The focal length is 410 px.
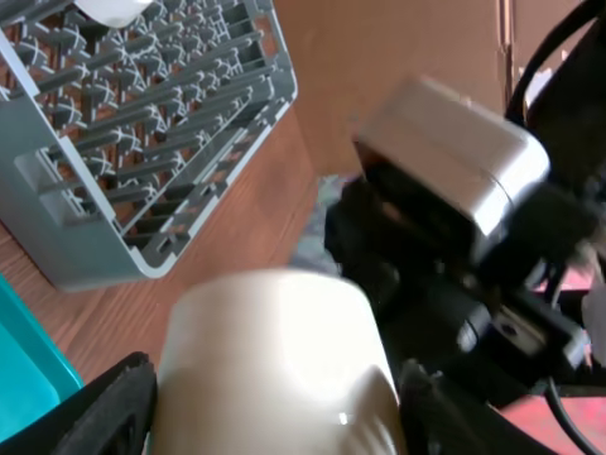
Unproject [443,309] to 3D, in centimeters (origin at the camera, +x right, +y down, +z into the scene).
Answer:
(4.6, 2.7, 13.7)

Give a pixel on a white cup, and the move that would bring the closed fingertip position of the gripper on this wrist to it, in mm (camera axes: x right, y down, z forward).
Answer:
(278, 335), offset (1, -11, -8)

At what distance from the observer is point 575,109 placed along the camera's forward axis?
0.498 ft

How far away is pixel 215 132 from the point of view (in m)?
0.547

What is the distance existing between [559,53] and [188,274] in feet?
1.535

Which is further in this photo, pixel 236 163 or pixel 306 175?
pixel 306 175

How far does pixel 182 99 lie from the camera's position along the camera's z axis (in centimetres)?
52.6

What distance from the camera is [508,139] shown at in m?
0.094

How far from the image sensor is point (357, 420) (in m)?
0.079

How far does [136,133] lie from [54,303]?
8.25 inches

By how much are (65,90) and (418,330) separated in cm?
39.8

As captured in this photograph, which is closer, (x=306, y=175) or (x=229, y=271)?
(x=229, y=271)

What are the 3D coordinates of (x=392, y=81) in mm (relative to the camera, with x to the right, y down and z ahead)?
(186, -308, 879)

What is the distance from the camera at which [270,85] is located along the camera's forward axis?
652 mm

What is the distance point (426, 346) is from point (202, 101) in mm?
507

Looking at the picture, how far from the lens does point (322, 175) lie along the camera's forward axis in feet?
3.456

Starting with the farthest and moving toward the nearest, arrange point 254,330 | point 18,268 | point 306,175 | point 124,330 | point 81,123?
point 306,175 → point 124,330 → point 81,123 → point 18,268 → point 254,330

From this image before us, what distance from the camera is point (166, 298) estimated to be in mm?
490
